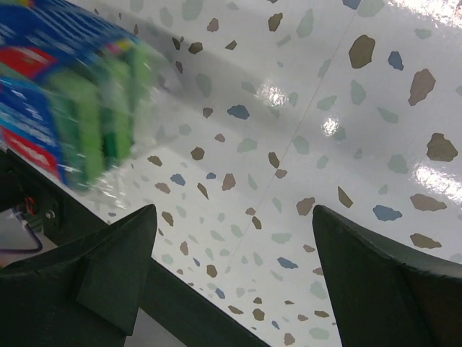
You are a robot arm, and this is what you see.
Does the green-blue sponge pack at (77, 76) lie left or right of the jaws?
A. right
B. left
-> B.
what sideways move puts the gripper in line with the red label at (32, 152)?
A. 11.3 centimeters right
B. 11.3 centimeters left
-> B.
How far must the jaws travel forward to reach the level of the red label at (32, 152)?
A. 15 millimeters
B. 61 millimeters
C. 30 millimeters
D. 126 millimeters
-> C.
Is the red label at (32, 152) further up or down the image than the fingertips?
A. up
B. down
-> A.
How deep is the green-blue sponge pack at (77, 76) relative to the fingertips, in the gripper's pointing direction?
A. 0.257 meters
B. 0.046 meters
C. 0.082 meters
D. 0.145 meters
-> B.
